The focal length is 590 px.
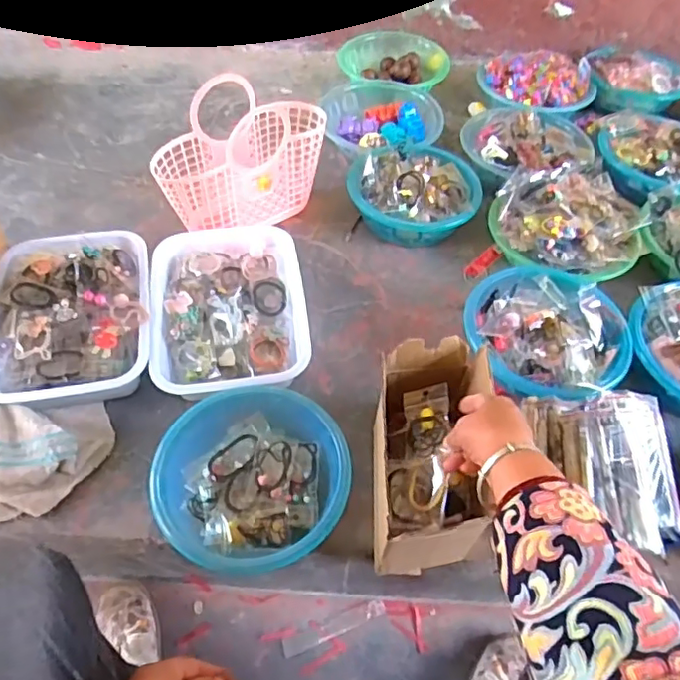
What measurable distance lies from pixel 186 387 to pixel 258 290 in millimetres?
192

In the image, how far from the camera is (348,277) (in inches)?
37.60

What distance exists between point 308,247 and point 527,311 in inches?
14.89

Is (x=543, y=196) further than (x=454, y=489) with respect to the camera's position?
Yes

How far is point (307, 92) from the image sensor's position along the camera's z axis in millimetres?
1371

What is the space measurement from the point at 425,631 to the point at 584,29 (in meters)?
1.351

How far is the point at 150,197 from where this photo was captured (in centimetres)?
106.6

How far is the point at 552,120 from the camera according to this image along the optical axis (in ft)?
3.763

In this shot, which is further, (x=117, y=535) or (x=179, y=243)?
(x=179, y=243)

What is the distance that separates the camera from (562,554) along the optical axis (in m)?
0.386

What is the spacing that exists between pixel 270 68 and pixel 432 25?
0.403 meters

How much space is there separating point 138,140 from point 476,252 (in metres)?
0.708

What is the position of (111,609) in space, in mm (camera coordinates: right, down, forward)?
(-299, 354, 769)

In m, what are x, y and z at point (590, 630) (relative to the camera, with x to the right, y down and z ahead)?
(0.146, 0.170, 0.343)

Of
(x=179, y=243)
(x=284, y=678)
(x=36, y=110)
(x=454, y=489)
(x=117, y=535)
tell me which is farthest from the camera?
(x=36, y=110)

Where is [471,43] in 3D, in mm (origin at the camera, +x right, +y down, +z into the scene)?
(318, -715, 1414)

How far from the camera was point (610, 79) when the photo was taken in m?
1.263

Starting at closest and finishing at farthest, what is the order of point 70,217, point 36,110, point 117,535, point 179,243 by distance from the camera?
point 117,535 < point 179,243 < point 70,217 < point 36,110

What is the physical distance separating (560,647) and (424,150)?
88.4cm

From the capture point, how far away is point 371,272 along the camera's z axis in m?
0.966

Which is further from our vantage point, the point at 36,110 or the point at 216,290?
the point at 36,110

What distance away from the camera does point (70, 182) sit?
42.18 inches

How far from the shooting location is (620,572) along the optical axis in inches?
14.36
